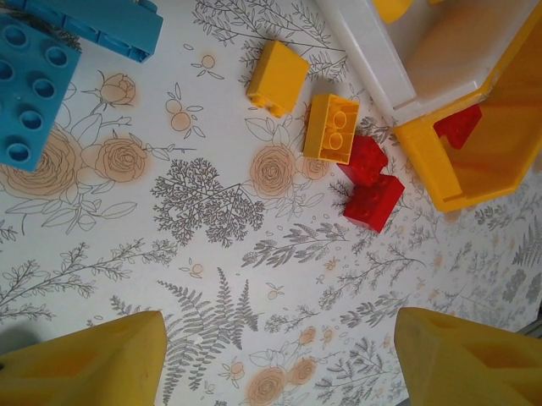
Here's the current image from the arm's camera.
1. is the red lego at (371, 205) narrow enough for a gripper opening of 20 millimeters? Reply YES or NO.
NO
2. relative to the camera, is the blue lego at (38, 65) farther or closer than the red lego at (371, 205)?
Closer
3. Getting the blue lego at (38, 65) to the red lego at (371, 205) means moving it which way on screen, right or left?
Right
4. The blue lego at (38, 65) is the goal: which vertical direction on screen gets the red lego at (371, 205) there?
Up
